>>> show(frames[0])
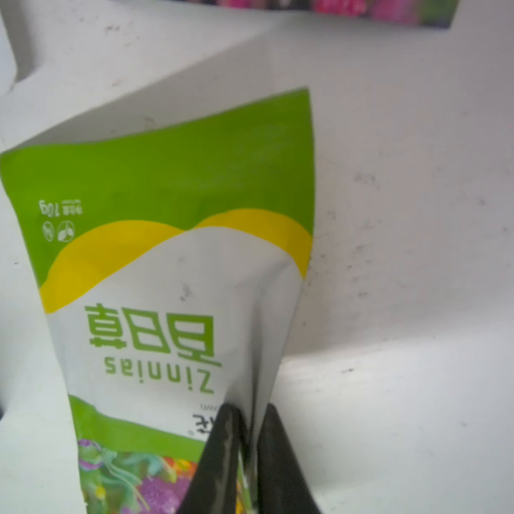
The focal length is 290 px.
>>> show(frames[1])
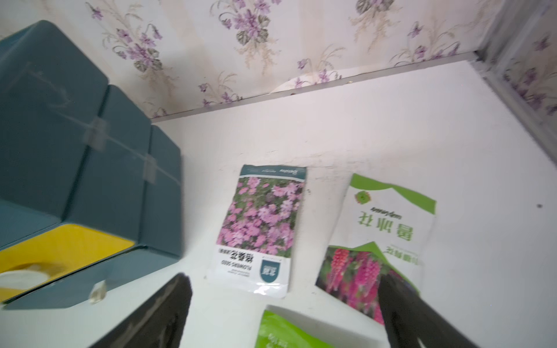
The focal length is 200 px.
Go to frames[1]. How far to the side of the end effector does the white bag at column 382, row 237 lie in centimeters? 12.2 centimetres to the right
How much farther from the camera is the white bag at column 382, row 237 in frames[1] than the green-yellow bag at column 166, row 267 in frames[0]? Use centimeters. 13.6 centimetres
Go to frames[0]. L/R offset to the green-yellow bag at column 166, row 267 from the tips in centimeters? 2.6 centimetres to the left
